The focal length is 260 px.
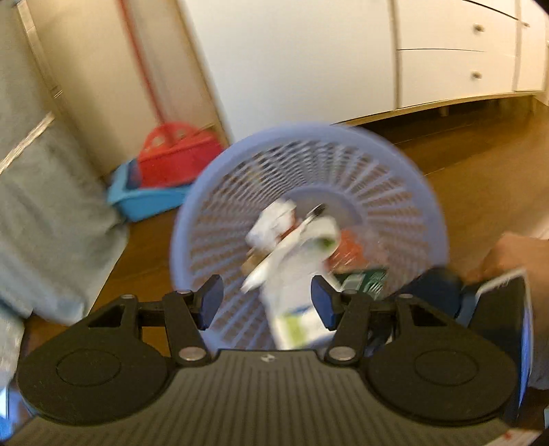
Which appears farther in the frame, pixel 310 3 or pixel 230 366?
pixel 310 3

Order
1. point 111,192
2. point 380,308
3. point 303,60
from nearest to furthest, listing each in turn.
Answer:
point 380,308 → point 303,60 → point 111,192

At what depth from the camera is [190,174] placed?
619 mm

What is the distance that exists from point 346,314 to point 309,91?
418 millimetres

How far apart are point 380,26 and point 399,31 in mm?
45

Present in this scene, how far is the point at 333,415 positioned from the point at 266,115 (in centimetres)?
44.8

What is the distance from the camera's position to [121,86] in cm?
51.2

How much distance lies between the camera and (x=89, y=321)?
6.5 centimetres

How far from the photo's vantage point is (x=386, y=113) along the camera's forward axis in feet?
1.509

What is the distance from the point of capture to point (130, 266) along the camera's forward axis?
1.645 feet

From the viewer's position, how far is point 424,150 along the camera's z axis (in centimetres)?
53.0

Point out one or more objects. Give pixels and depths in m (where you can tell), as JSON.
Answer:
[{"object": "blue tray", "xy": [150, 204], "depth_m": 0.578}, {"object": "teal bed cover", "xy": [44, 205]}, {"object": "green label", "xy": [294, 308]}]

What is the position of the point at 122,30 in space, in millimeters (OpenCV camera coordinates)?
(-362, -464, 407)

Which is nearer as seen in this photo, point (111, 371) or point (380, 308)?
point (111, 371)

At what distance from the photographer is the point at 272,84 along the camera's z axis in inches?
15.16

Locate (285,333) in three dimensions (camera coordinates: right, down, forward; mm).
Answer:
(12, 97, 204)

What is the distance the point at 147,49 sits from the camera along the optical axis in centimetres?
44.3

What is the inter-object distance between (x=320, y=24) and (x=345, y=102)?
0.160 meters
